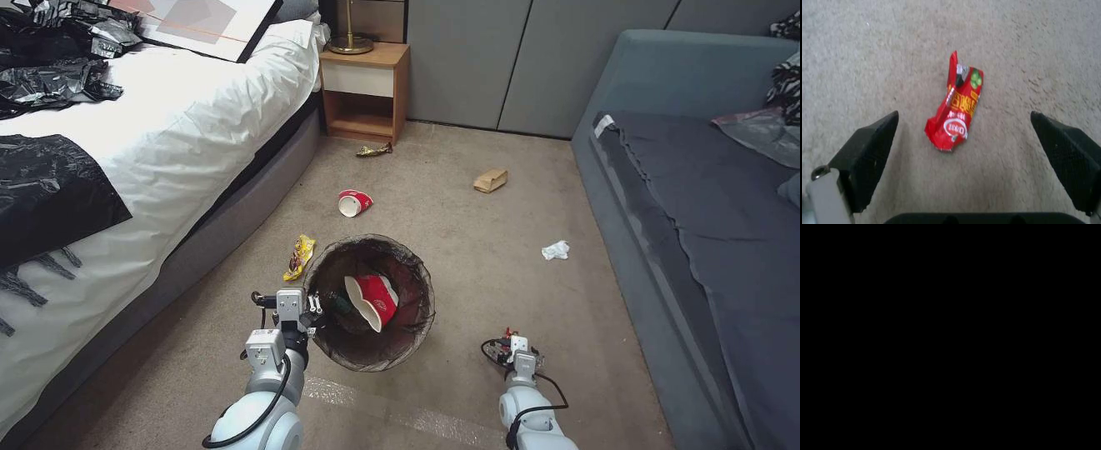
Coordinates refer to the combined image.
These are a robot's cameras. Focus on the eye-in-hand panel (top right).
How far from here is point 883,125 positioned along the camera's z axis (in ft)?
0.319

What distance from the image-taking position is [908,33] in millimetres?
171

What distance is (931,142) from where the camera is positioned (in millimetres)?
128

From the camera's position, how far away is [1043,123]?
4.17 inches

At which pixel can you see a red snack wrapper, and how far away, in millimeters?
(956, 106), 139 millimeters

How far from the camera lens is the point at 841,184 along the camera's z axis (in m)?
0.064

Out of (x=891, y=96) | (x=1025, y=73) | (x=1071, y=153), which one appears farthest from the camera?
(x=1025, y=73)

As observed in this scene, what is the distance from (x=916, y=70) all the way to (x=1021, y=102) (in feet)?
0.381

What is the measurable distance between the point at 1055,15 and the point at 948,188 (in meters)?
0.245

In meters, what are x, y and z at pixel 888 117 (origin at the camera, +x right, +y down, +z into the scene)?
(-0.045, 0.003, 0.107)

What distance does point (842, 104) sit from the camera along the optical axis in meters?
0.134

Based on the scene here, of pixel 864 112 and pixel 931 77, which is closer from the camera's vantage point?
pixel 864 112

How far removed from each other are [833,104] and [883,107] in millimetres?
42

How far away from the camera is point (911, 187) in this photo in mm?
122

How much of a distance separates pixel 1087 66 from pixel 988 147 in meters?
0.174

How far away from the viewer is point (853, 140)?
8.1 centimetres

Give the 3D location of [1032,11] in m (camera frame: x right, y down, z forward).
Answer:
(0.118, -0.111, 0.220)

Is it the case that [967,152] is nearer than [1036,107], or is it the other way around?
[967,152]
